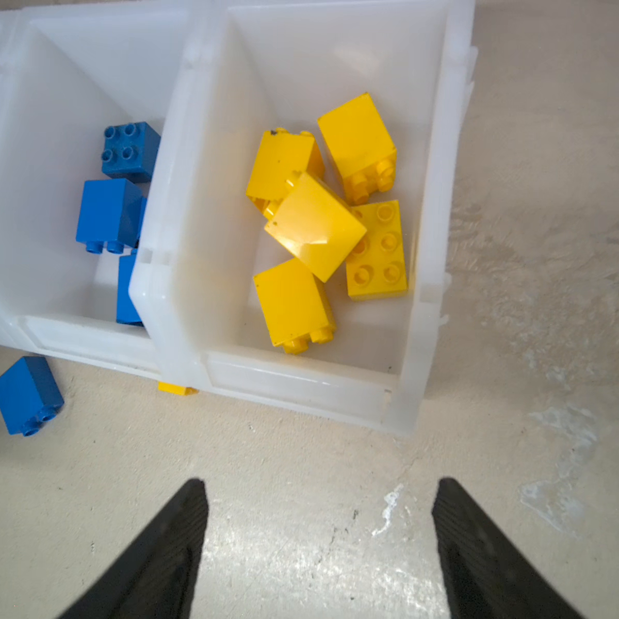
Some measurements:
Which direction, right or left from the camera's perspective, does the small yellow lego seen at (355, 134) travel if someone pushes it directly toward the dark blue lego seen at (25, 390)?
left

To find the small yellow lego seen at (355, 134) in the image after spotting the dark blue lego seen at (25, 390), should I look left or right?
right

